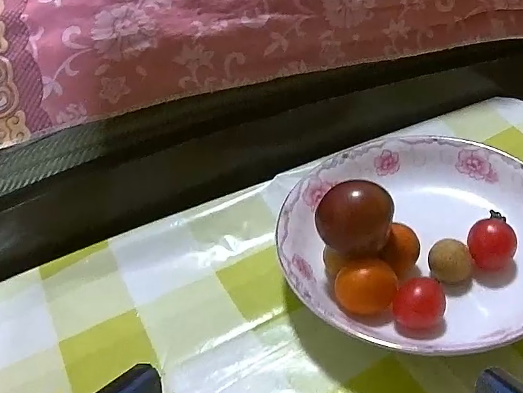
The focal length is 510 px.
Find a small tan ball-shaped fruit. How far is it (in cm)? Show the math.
Position in the image: (450, 258)
Edges: (450, 238), (450, 283)
Apparent size = 283 - 238 = 45 px
Physical size ≈ 2.5 cm
Distance from the camera = focal length * physical size / apparent size = 510 * 2.5 / 45 = 28.3 cm
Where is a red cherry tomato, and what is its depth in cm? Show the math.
Position in the image: (492, 240)
Edges: (476, 222), (506, 264)
Apparent size = sqrt((506 - 476)^2 + (264 - 222)^2) = 52 px
Physical size ≈ 3.0 cm
Distance from the camera = focal length * physical size / apparent size = 510 * 3.0 / 52 = 29.4 cm
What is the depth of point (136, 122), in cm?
33.5
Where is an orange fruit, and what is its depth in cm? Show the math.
Position in the image: (367, 283)
Edges: (334, 287), (397, 287)
Apparent size = 397 - 334 = 63 px
Physical size ≈ 3.3 cm
Distance from the camera = focal length * physical size / apparent size = 510 * 3.3 / 63 = 26.7 cm
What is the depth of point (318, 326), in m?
0.28
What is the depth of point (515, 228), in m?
0.31
